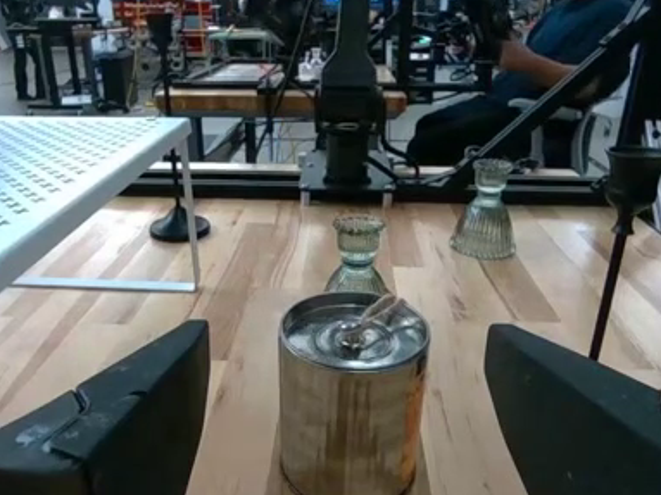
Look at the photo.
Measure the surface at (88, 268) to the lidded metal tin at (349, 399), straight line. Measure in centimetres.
35.1 centimetres
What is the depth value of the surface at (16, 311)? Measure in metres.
0.443 metres
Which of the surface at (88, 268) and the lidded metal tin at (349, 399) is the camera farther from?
the surface at (88, 268)
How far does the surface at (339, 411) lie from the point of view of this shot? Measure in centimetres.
26.3 centimetres
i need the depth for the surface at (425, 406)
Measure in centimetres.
35.1 centimetres
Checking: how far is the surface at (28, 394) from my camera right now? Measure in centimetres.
35.0 centimetres
